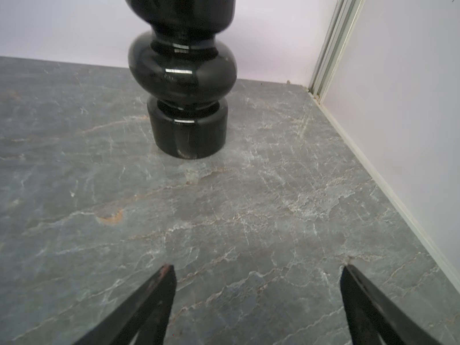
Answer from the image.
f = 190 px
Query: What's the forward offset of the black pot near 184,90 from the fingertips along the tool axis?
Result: 12.3 cm
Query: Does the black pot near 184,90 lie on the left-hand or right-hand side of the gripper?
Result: left
